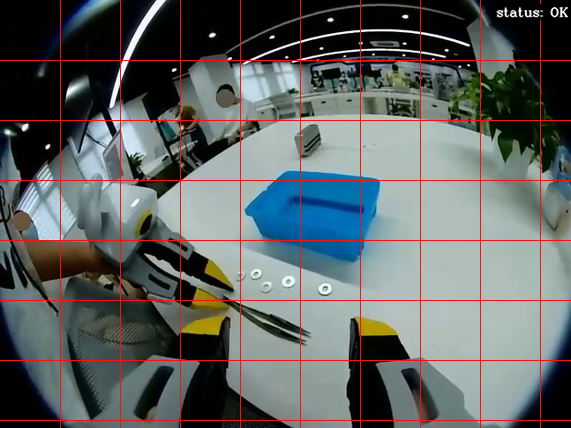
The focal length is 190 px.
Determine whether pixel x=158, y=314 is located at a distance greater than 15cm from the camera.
Yes
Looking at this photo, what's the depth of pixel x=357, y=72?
338.9cm
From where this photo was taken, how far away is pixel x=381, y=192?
30.7cm
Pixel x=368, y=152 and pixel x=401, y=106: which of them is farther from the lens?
Pixel x=401, y=106
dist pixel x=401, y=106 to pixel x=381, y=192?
454.8cm
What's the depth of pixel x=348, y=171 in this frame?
38.7cm
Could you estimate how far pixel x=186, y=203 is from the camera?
49.0cm
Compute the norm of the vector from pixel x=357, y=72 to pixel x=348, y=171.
513.3cm
